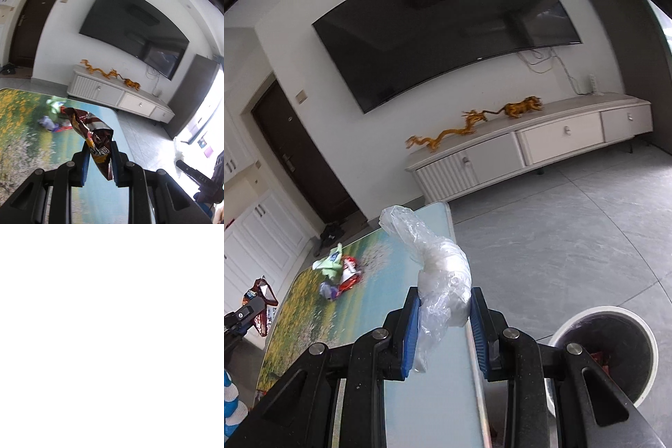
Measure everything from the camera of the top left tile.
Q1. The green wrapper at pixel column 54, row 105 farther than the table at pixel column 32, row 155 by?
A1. 96 mm

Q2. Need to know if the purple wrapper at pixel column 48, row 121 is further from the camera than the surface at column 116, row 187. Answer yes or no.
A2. yes

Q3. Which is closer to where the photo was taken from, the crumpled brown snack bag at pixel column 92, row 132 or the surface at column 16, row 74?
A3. the crumpled brown snack bag at pixel column 92, row 132

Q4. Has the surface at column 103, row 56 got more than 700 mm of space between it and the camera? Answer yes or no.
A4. yes

